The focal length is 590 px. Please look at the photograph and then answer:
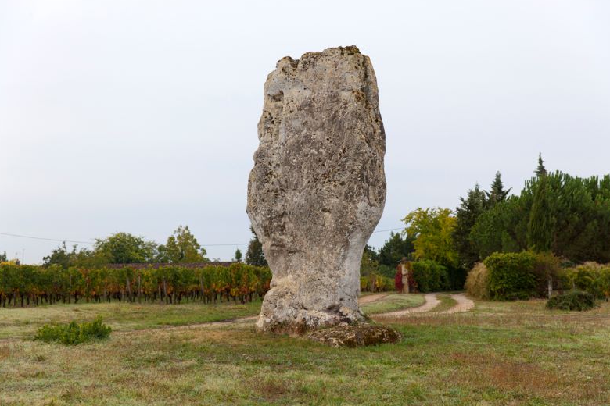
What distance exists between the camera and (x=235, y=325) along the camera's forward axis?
62.3 feet

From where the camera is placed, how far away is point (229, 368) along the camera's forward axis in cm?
1037

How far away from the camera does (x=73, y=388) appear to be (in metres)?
8.73

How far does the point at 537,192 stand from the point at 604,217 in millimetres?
4841

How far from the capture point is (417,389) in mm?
8714

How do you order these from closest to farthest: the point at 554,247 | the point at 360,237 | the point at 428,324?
the point at 360,237 < the point at 428,324 < the point at 554,247

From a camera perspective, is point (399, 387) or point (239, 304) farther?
point (239, 304)

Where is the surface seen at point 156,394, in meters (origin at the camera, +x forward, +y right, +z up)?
(8.37, -2.12, -2.73)

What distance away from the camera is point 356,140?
1505 cm

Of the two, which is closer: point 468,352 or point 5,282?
point 468,352

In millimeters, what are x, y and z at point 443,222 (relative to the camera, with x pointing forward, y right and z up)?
(62412, 14677, -2116)

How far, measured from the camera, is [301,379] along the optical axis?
31.0 feet

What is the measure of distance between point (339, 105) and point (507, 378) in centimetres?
847

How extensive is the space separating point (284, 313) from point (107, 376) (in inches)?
246

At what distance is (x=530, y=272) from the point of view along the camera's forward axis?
1344 inches

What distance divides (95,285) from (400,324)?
2228 centimetres

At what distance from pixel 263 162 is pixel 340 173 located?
93.7 inches

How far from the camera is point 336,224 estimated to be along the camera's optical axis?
14.9 meters

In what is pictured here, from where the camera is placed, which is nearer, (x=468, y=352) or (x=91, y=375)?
(x=91, y=375)

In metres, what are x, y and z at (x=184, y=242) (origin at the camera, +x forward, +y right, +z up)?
(71.44, -14.58, -4.79)

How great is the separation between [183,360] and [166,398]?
3120 mm

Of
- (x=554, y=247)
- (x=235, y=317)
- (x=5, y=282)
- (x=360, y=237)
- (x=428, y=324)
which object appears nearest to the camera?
(x=360, y=237)

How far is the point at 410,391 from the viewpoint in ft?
28.4
